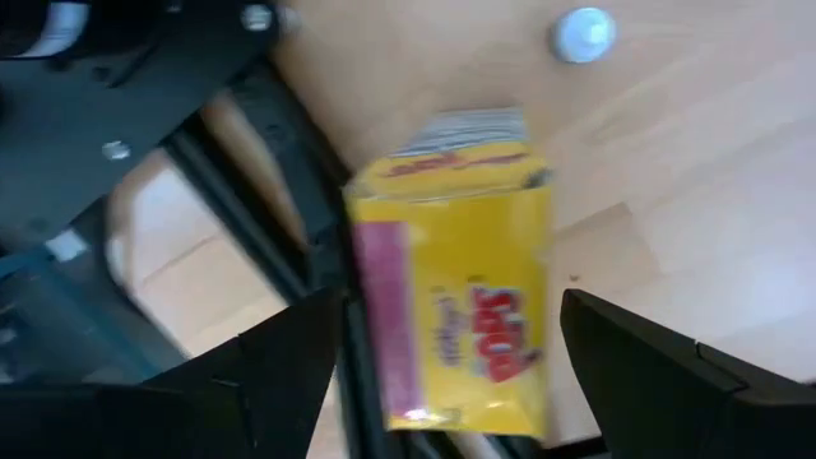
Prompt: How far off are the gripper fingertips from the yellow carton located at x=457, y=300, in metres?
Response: 0.021 metres.

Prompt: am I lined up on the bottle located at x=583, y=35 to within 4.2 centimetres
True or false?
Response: False.

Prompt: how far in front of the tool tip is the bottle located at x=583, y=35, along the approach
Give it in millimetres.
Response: 58 millimetres.

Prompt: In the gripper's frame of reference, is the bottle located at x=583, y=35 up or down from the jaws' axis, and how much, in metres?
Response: Up by 0.071 metres.

